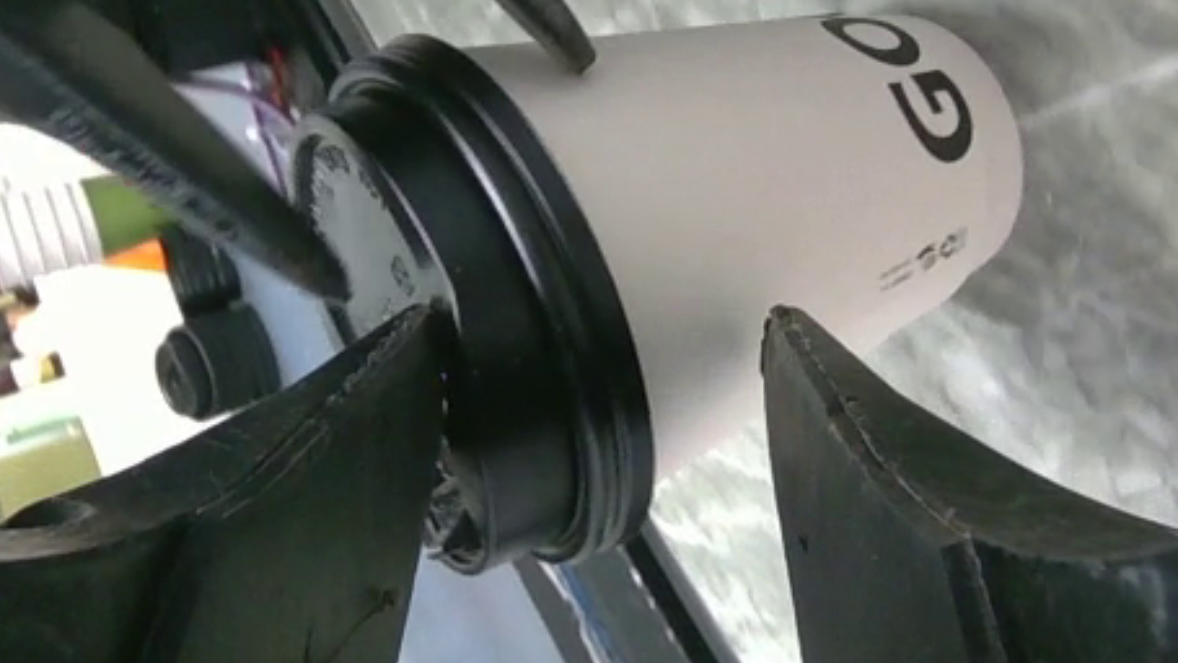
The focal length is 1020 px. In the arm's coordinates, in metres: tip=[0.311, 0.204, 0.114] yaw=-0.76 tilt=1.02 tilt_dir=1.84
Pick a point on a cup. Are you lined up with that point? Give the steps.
Cup: at (609, 226)
Where the gripper would land, going straight down: (962, 198)
Offset right in the image ≈ 0.003 m
Offset up in the image ≈ 0.018 m, after correcting for the viewing angle (in raw pixels, the point is below the landing spot)
Image right, in the arm's axes = (cos(yaw), sin(yaw)) = (cos(-0.76), sin(-0.76)) = (0.725, -0.689)
Image up, in the arm's axes = (-sin(yaw), cos(yaw)) = (0.689, 0.725)
Move = offset right * image right + offset up * image up = 0.003 * (0.725, -0.689) + 0.018 * (0.689, 0.725) = (0.015, 0.011) m
Goal = tip + move = (0.311, 0.204) + (0.015, 0.011) = (0.326, 0.215) m
Distance to move = sqrt(0.015^2 + 0.011^2) = 0.019 m
Lined up (within 0.02 m)? 0.019 < 0.02, so yes
